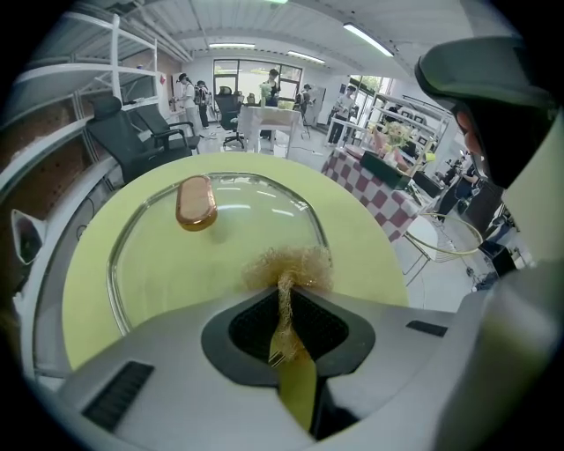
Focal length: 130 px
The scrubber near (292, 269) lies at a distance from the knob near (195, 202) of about 10.3 centimetres.
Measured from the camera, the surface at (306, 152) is 255.1 centimetres away.
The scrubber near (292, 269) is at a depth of 10.9 centimetres.
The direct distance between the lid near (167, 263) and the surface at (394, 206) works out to 78.9 centimetres.
